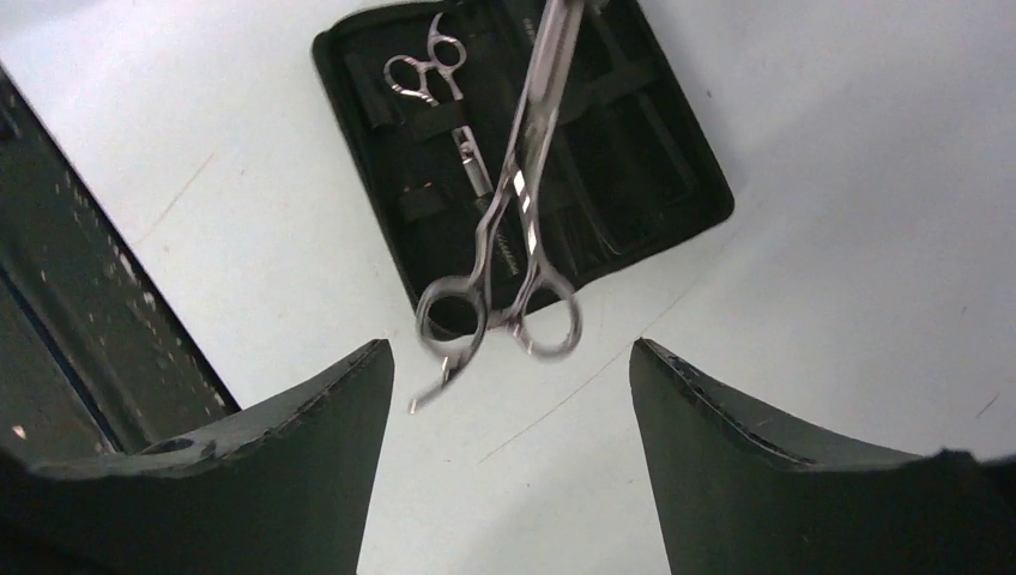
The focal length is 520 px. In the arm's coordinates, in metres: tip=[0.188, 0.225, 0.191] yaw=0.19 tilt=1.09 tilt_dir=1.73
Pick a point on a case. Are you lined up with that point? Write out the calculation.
Case: at (633, 186)
Going straight down, the gripper lands at: (490, 373)
Error right in the image ~ 0.088 m
Error up in the image ~ 0.117 m
Image right, in the arm's axes = (cos(yaw), sin(yaw)) = (cos(0.19), sin(0.19)) = (0.982, 0.189)
Image up, in the arm's axes = (-sin(yaw), cos(yaw)) = (-0.189, 0.982)
Move = error right * image right + error up * image up = 0.088 * (0.982, 0.189) + 0.117 * (-0.189, 0.982) = (0.064, 0.132) m
Goal = tip + move = (0.188, 0.225) + (0.064, 0.132) = (0.252, 0.357) m
Distance to move = sqrt(0.064**2 + 0.132**2) = 0.147 m
Lined up (within 0.02 m)? 0.147 >= 0.02, so no
